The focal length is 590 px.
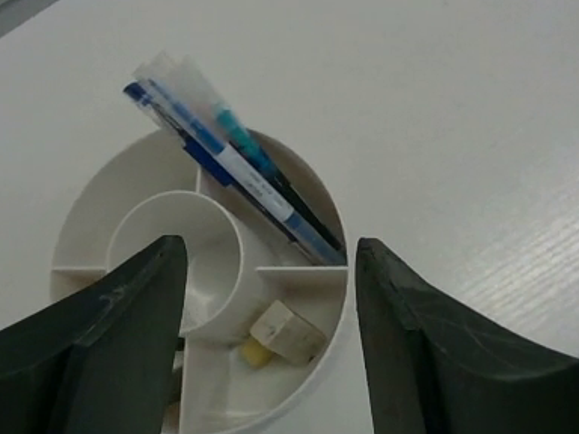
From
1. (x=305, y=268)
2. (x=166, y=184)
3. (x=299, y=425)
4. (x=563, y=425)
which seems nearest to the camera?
(x=563, y=425)

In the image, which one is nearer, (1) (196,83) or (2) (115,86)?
(1) (196,83)

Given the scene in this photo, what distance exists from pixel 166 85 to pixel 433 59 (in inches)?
7.65

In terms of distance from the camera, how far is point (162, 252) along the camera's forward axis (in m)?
0.13

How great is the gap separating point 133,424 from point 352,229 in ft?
0.87

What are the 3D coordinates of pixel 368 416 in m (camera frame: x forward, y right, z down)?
(0.334, 0.044, 0.111)

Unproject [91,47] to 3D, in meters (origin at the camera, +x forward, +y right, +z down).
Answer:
(0.429, -0.147, -0.126)

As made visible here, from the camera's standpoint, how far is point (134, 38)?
42.4 cm

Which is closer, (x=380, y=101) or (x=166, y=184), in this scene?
(x=166, y=184)

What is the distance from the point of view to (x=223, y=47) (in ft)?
1.34

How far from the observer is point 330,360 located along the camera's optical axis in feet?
1.13

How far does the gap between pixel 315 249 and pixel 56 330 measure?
0.21 metres

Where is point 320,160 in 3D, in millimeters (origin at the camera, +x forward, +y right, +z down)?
(374, 20, -36)

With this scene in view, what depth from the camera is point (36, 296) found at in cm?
38.8

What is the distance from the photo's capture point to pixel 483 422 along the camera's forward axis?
0.05m

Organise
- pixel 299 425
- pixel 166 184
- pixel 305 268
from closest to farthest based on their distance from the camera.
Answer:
pixel 305 268 → pixel 166 184 → pixel 299 425

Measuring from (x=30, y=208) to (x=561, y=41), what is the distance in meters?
0.37

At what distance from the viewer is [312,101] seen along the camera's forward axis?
1.264 ft

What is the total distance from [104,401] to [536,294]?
295 millimetres

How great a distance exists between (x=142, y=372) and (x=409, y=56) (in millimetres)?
320

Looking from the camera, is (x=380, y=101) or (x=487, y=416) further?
(x=380, y=101)

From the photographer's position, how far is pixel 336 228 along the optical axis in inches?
11.35

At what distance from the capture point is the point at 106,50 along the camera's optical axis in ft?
1.40
